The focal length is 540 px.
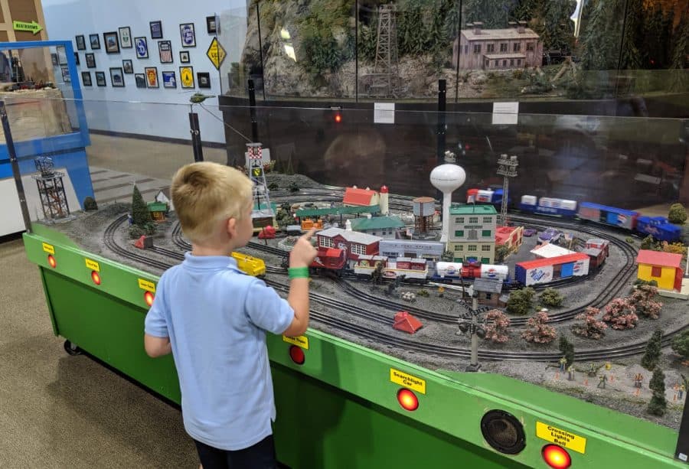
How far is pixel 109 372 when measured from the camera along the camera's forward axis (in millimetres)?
3238

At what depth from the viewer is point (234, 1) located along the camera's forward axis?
730cm

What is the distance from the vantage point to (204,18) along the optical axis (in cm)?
840

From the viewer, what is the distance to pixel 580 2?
4023 mm

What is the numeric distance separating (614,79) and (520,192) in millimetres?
2517

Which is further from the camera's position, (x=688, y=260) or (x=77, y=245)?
(x=77, y=245)

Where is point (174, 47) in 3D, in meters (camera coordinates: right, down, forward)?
(-2.88, -3.18, 9.10)

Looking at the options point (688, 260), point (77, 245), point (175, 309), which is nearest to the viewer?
point (175, 309)

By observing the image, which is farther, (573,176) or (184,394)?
(573,176)

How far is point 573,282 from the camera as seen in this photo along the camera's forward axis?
175cm

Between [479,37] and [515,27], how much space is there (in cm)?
29

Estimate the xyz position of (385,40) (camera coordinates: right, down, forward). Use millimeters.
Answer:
(352, -1672, 4613)

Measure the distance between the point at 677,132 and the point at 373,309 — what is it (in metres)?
1.14

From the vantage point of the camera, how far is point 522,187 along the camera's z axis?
85.7 inches

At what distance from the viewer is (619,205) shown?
206 centimetres

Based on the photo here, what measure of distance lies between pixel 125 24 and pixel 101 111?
26.5ft

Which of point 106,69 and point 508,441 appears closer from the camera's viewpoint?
point 508,441

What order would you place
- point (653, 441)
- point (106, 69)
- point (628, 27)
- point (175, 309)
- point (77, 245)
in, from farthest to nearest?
point (106, 69) → point (628, 27) → point (77, 245) → point (175, 309) → point (653, 441)

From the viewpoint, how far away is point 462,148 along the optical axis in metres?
2.19

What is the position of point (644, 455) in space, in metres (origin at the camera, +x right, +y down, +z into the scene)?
(0.66, 0.49, 1.18)

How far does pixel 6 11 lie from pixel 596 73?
19.7ft

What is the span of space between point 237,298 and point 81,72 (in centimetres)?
1161

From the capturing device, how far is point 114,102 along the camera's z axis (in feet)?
9.02
